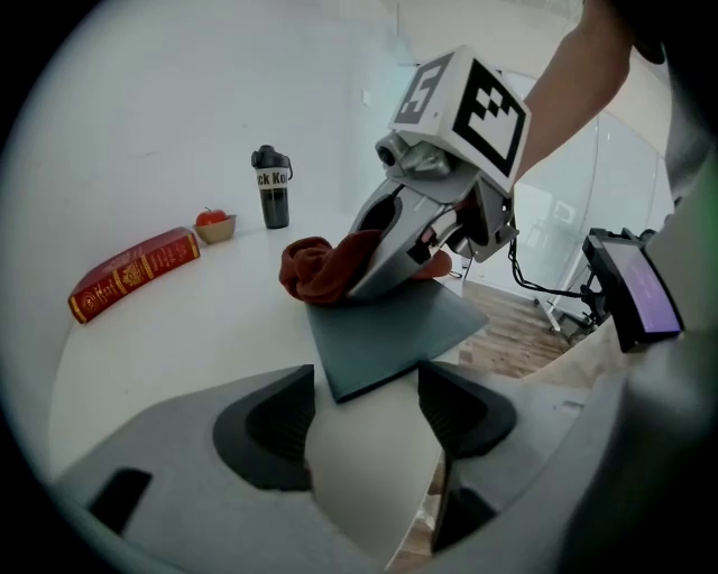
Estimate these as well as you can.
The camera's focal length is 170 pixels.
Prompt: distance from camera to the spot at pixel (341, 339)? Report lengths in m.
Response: 0.123 m

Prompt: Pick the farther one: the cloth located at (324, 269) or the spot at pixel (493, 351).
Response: the spot at pixel (493, 351)

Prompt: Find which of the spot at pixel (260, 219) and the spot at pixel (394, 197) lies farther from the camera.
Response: the spot at pixel (260, 219)

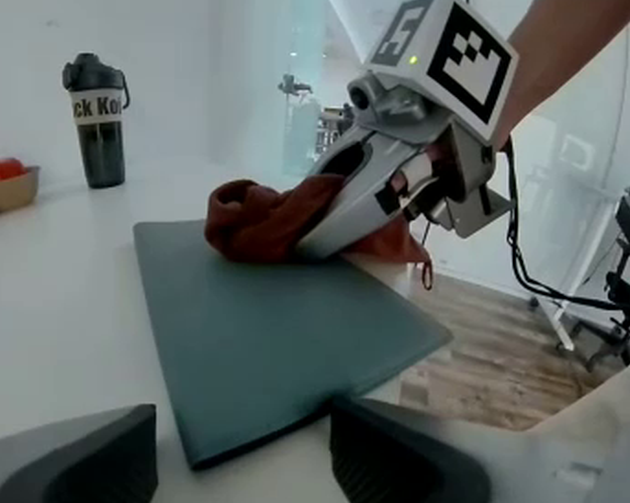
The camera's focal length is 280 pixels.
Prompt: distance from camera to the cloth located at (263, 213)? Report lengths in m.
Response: 0.184 m

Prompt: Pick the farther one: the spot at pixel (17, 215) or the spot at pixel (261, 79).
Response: the spot at pixel (261, 79)

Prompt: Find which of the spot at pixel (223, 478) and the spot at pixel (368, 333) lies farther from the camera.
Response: the spot at pixel (368, 333)

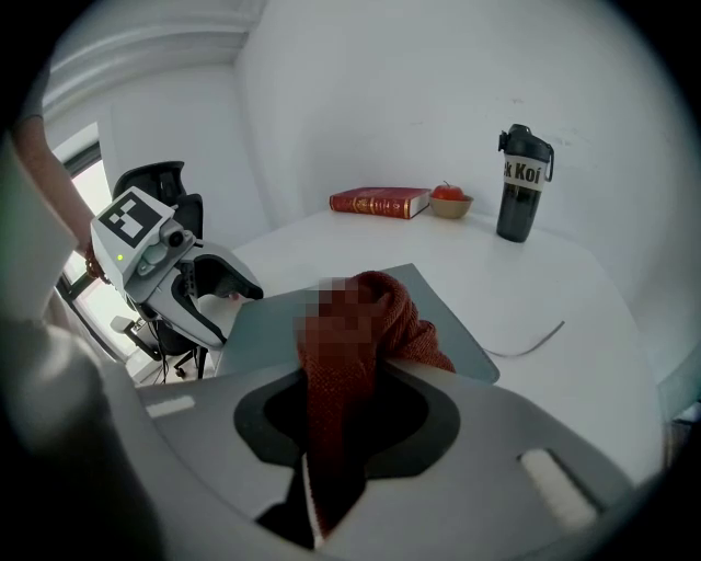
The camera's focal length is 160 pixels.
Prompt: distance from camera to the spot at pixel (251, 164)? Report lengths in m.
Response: 1.068 m

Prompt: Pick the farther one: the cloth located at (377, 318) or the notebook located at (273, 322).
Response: the notebook

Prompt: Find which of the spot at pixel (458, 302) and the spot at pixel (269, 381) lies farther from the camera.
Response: the spot at pixel (458, 302)

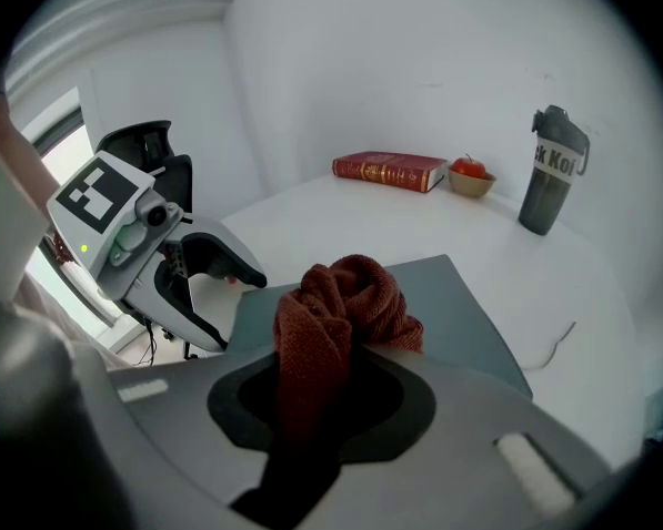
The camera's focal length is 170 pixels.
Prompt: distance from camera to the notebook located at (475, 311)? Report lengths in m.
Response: 0.117 m

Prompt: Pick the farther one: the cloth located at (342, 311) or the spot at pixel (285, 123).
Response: the spot at pixel (285, 123)

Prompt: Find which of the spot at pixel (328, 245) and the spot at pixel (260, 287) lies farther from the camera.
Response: the spot at pixel (328, 245)

